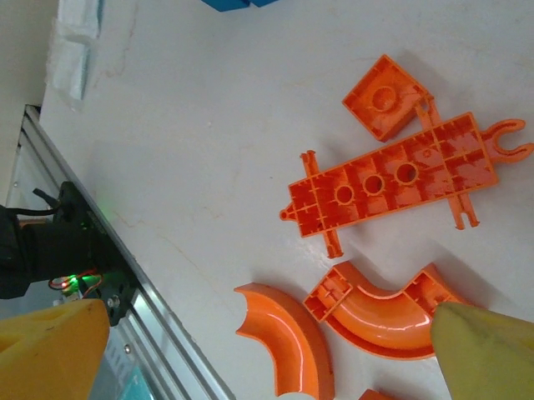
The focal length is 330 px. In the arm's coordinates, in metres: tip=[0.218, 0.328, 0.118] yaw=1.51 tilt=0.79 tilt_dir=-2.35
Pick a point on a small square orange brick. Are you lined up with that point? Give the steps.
Small square orange brick: at (385, 97)
Spot straight below the gripper: (386, 265)
Error right in the picture ~ 0.003 m
Error up in the picture ~ 0.088 m
Picture right, in the arm's axes = (cos(yaw), sin(yaw)) = (cos(1.51), sin(1.51)) = (0.061, 0.998)
Picture up, in the arm's axes = (-sin(yaw), cos(yaw)) = (-0.998, 0.061)
Move = error right * picture right + error up * picture up = 0.003 * (0.061, 0.998) + 0.088 * (-0.998, 0.061) = (-0.088, 0.008) m
Goal = tip + move = (0.218, 0.328) + (-0.088, 0.008) = (0.130, 0.336) m
Distance to move = sqrt((-0.088)**2 + 0.008**2) = 0.088 m
Lined up (within 0.02 m)? 0.088 >= 0.02, so no
